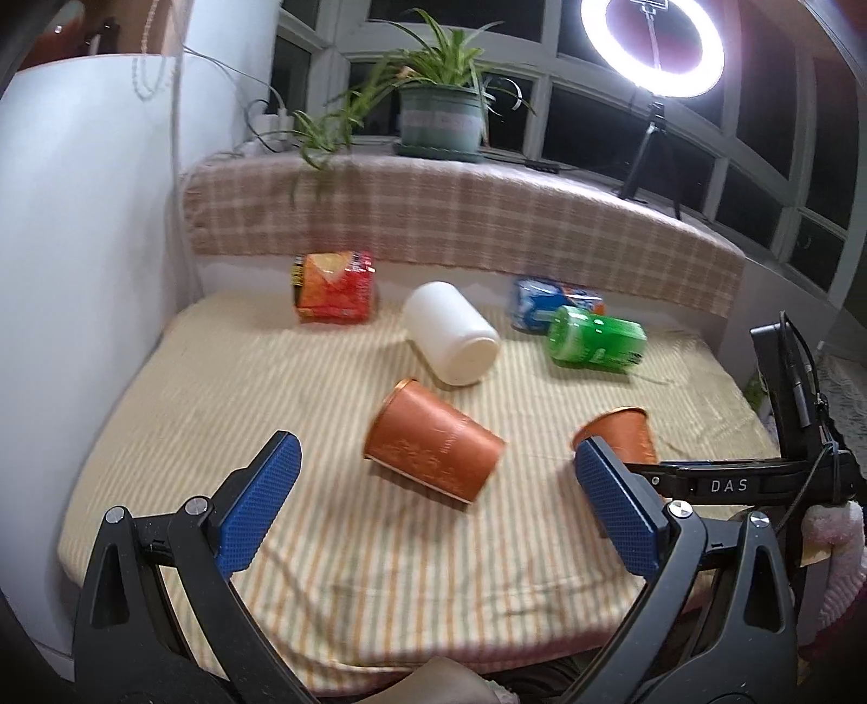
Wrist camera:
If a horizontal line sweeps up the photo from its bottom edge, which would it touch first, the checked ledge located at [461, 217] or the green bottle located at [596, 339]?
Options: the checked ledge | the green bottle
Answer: the green bottle
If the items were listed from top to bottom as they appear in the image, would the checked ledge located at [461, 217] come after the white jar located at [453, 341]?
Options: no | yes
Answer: no
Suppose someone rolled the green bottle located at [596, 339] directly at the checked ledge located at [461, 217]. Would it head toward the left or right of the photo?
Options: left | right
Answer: left
